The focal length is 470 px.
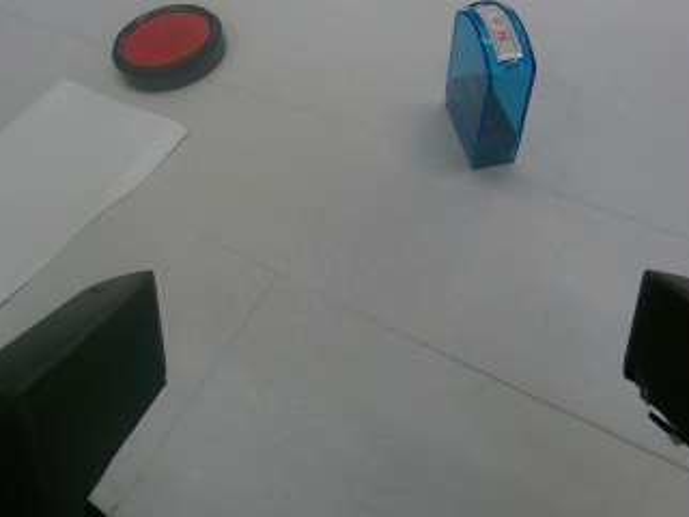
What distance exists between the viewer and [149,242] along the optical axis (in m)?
0.224

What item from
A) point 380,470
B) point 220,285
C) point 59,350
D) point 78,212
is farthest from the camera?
point 78,212

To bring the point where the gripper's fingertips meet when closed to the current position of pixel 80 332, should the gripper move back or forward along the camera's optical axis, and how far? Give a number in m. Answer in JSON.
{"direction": "back", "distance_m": 0.047}

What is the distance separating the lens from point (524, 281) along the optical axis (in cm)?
19.0

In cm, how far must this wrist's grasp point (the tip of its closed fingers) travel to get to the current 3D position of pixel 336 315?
8.3

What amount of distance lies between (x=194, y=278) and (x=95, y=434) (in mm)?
147

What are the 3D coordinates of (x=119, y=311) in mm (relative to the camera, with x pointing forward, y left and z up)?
(74, 36, -8)

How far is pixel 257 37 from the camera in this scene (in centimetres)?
29.6

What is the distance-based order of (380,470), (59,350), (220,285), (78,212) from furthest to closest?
(78,212)
(220,285)
(380,470)
(59,350)

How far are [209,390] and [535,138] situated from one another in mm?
188

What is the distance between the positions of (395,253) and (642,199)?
111 millimetres

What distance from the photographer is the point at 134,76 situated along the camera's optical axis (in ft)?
0.900

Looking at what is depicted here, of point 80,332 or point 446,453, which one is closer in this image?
point 80,332

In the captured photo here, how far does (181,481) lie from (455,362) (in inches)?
4.27

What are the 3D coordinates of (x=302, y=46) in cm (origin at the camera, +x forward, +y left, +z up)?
(28.7, 2.6, 13.0)

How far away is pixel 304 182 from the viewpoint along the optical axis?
0.758 ft

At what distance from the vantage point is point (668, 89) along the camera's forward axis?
234 millimetres

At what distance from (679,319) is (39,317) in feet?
0.767

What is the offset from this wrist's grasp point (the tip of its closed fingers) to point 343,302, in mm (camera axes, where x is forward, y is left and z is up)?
(83, 11, -12)

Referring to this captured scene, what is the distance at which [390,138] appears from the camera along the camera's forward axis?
9.39 inches

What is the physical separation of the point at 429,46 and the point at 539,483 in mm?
232

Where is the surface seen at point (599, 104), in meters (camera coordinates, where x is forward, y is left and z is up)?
(0.234, -0.129, 0.078)

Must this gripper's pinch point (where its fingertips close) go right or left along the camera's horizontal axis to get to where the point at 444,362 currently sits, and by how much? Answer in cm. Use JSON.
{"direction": "right", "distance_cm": 2.8}

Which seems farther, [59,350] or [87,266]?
[87,266]

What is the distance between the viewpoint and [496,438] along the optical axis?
0.162 metres

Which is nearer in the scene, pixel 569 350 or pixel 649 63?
pixel 569 350

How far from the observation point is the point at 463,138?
0.225 m
